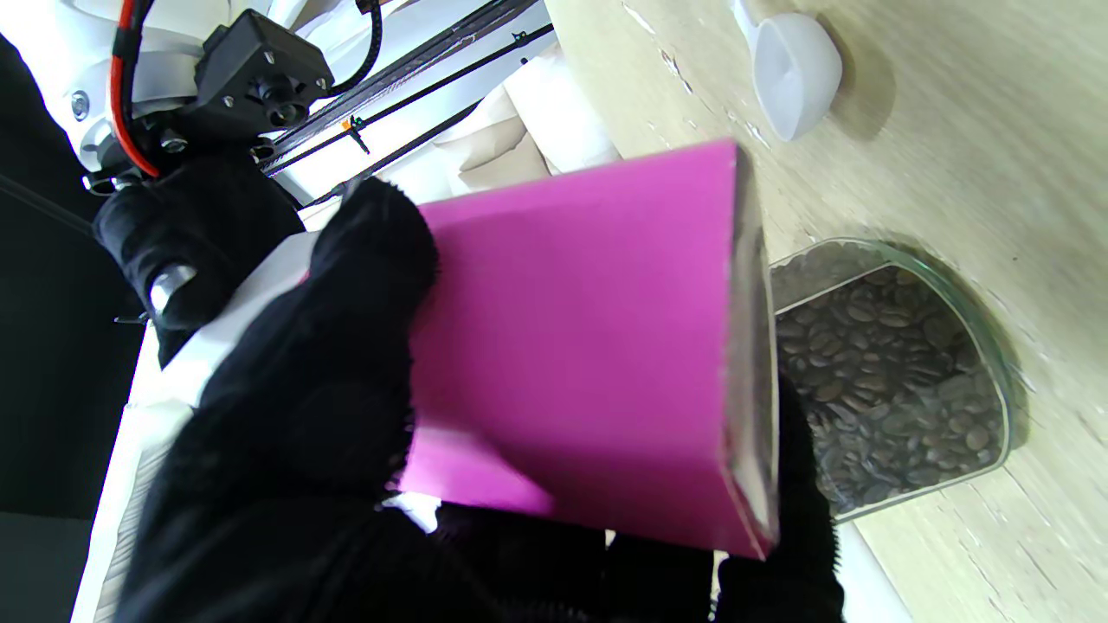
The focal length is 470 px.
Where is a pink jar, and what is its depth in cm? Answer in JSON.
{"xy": [572, 346], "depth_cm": 8.1}
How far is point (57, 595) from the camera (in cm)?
154.2
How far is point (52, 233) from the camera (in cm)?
198.9
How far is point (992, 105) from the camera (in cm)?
13.3
